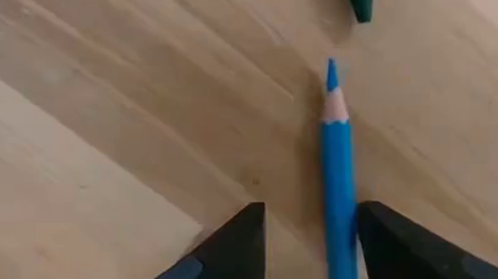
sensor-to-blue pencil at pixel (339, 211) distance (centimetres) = 10.2
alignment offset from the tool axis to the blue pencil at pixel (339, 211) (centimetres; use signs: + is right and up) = 0.5, 0.5
